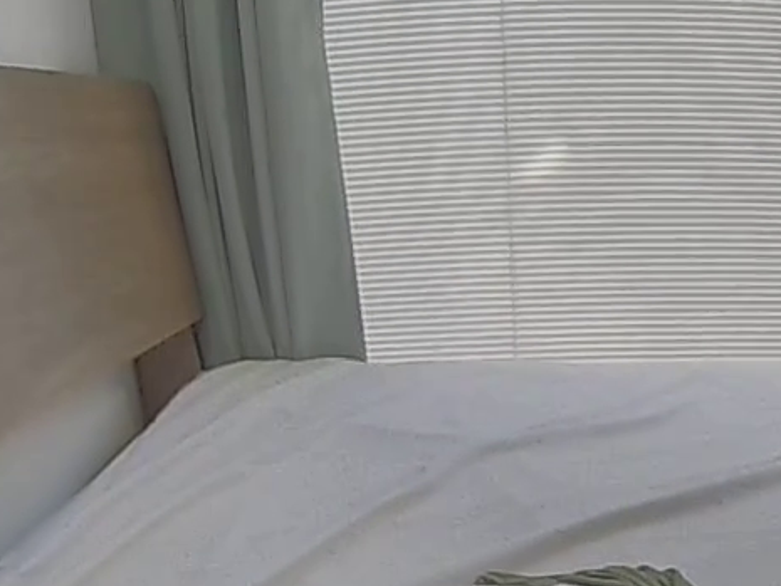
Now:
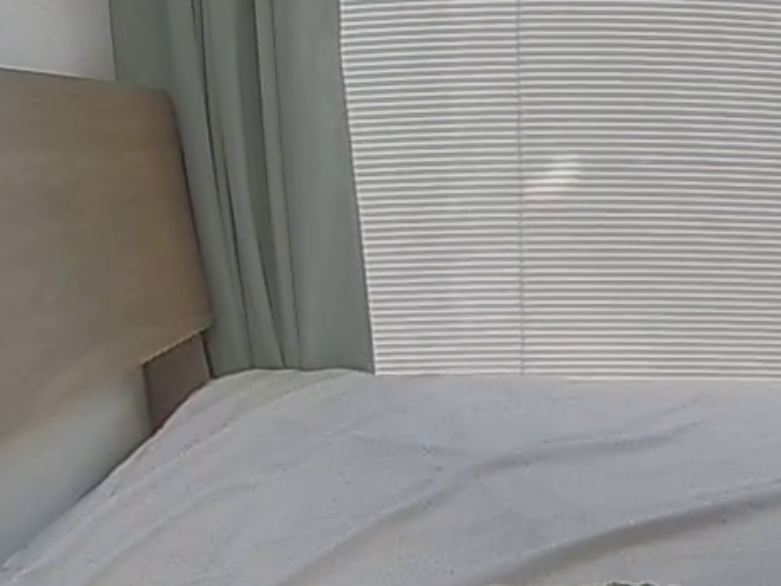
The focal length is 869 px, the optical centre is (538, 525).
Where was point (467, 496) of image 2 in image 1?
[462, 482]
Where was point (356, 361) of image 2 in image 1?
[348, 349]
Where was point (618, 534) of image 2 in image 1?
[614, 517]
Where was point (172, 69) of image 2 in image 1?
[155, 61]
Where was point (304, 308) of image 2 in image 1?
[294, 297]
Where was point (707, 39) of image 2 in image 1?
[693, 18]
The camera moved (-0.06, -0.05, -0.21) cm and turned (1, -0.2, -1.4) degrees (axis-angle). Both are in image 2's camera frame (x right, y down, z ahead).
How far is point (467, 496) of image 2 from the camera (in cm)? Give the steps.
Match in image 1: (462, 482)
Lens distortion: small
With the camera's turn undone = (462, 482) rotated by (-1, 0.2, 1.4) degrees = (466, 495)
Shift in x = 466 - 467 = -1 px, too small to triangulate
Estimated depth ≈ 92.3 cm
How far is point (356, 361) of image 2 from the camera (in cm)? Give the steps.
Match in image 1: (348, 349)
Lens distortion: small
With the camera's turn undone = (348, 349) rotated by (-1, 0.2, 1.4) degrees = (356, 360)
Shift in y = 360 - 361 = -1 px, too small to triangulate
Estimated depth ≈ 144.7 cm
